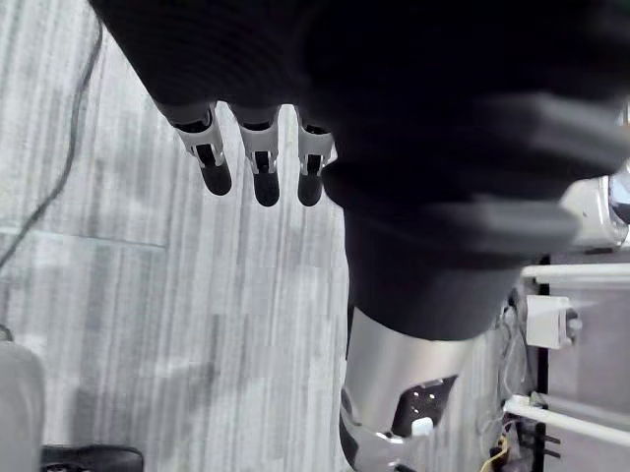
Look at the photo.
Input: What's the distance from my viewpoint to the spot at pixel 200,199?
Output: approximately 61.1 centimetres
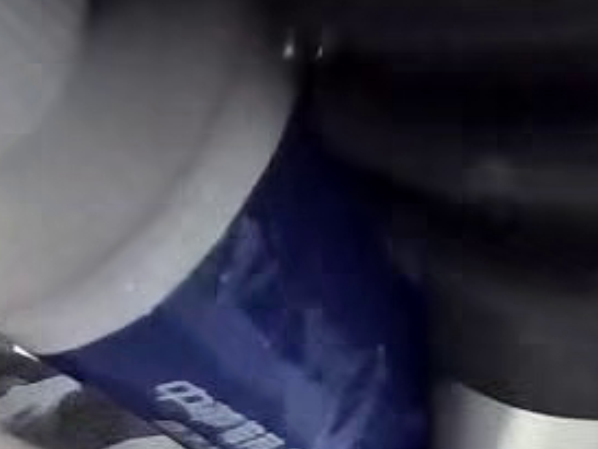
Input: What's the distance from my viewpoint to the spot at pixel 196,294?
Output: approximately 7.6 centimetres
